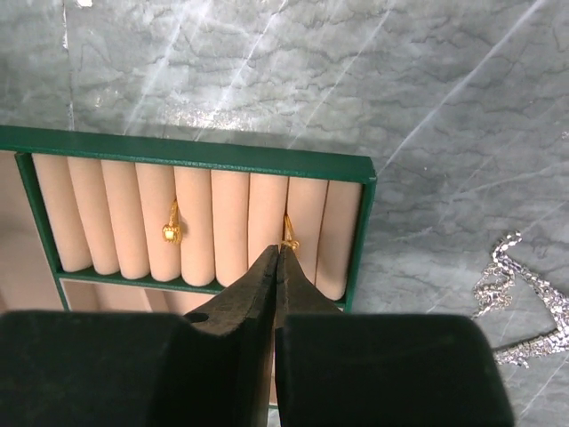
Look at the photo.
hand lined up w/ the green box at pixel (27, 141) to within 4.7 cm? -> no
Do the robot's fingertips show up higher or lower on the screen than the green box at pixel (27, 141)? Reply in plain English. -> The robot's fingertips are lower in the image.
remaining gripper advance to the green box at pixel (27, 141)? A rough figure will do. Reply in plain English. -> The forward distance from the fingertips along the approach axis to the green box at pixel (27, 141) is 3 cm.
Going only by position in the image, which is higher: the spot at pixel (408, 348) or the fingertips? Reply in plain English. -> The fingertips are higher in the image.
